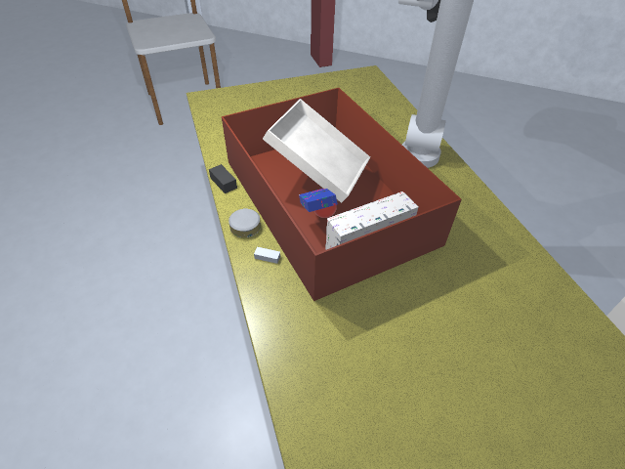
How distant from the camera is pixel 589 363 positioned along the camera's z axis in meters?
0.944

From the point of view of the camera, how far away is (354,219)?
1001 millimetres

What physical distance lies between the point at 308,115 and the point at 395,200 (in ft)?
1.414

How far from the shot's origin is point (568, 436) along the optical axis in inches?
33.05

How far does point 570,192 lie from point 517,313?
1.557 metres

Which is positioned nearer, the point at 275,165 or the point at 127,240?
the point at 275,165

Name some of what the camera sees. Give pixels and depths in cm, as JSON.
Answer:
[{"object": "box", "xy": [317, 199], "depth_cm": 110.0}, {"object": "can", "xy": [244, 223], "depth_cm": 116.9}, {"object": "block", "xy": [267, 255], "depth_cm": 111.5}]

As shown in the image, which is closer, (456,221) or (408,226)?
(408,226)

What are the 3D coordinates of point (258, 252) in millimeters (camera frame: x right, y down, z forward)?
(-140, 47, 1121)

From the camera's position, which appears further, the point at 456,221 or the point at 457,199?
the point at 456,221

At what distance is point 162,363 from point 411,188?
1.083 meters

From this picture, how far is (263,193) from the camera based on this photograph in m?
1.137

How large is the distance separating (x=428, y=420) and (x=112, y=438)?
1.071 meters

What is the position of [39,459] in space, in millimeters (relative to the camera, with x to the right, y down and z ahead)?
(-853, 704, 1354)

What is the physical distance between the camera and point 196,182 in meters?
2.270

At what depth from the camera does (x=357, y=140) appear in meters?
1.400

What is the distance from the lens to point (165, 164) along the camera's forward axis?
2366 mm

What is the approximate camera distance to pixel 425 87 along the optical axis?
1.216m
